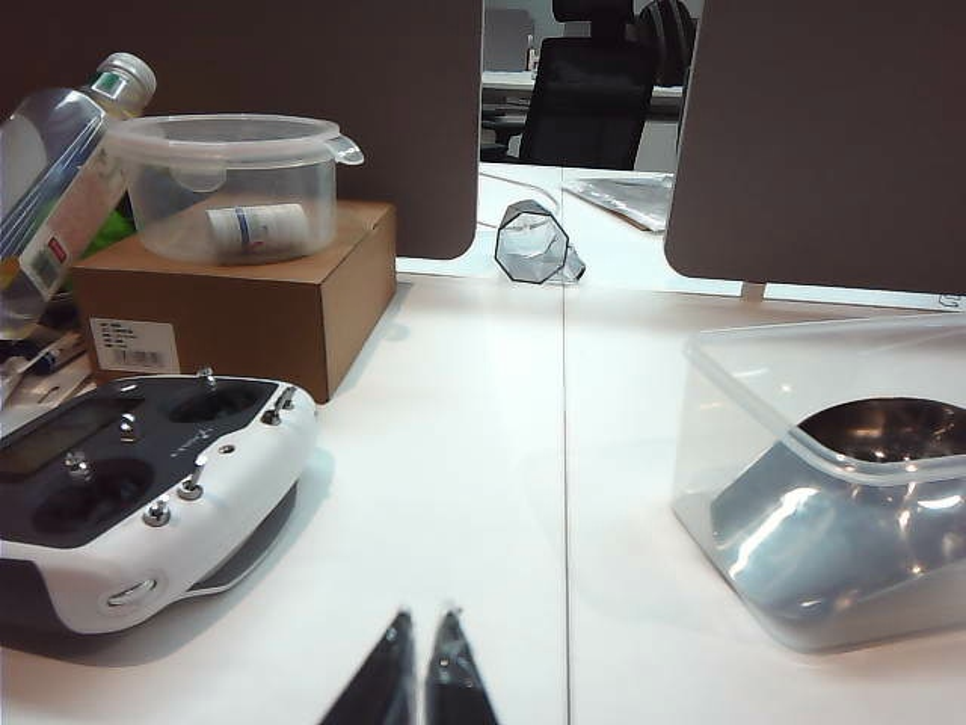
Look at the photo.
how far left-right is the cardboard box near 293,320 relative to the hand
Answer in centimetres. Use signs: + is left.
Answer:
13.4
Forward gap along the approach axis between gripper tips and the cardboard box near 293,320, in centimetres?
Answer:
36.2
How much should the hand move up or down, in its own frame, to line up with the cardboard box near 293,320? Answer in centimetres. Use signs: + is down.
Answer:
12.4
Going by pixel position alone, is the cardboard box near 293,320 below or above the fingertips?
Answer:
above
